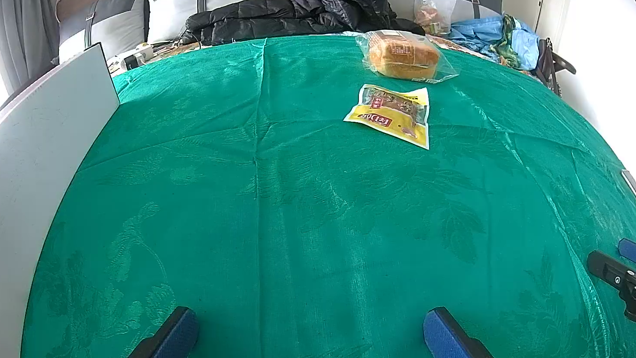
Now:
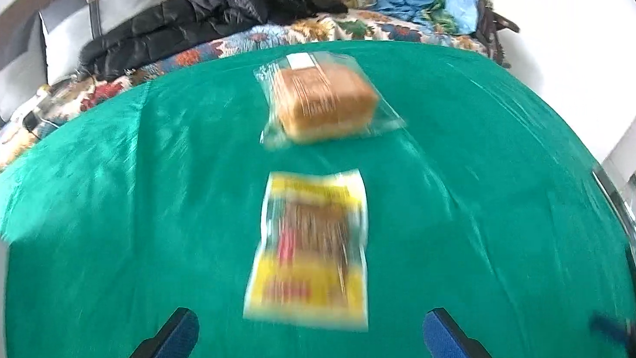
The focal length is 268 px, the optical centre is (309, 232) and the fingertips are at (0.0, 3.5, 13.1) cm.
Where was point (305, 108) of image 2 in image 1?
[393, 48]
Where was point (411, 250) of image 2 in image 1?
[459, 130]
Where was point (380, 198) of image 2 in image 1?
[439, 108]
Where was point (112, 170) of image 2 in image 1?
[241, 68]
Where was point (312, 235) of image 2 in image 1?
[393, 102]
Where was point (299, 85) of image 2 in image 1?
[389, 39]
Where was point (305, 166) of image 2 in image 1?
[389, 86]
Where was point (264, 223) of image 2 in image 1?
[361, 96]
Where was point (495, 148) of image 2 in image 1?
[530, 118]
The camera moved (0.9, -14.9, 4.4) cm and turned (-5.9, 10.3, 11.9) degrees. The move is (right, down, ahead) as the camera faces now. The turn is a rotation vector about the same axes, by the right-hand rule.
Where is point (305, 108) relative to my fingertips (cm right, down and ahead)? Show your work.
In image 1: (393, 48)
Lens distortion: too large to triangulate
Estimated depth ≈ 17.8 cm
Right of the camera ≈ -0.3 cm
Down from the camera ≈ -8.9 cm
From the fingertips = (right, down, depth) - fingertips = (-0.3, -8.9, 17.8) - (0.0, 3.5, 13.1) = (-0.3, -12.4, 4.7) cm
Would closing now pinch that exact spot? no
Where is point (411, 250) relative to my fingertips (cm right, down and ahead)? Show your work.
In image 1: (459, 130)
Lens distortion: too large to triangulate
Estimated depth ≈ 16.9 cm
Right of the camera ≈ 6.8 cm
Down from the camera ≈ 1.2 cm
From the fingertips = (right, down, depth) - fingertips = (6.8, 1.2, 16.9) - (0.0, 3.5, 13.1) = (6.8, -2.3, 3.8) cm
Would closing now pinch that exact spot? no
